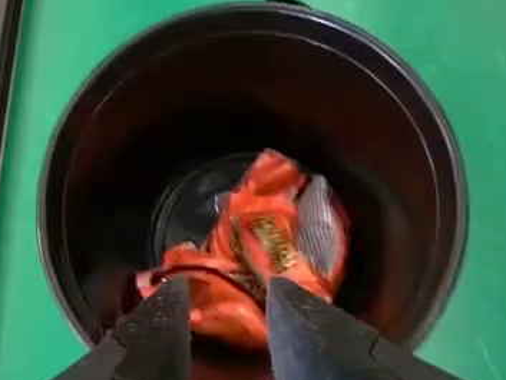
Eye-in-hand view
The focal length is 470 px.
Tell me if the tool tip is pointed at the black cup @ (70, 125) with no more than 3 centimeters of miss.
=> no
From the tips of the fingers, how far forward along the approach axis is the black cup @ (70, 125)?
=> roughly 84 millimeters
